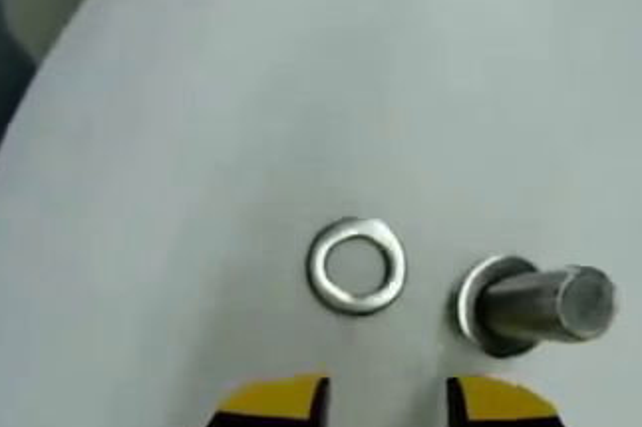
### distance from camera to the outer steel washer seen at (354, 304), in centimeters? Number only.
14.2

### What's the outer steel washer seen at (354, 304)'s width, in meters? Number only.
0.035

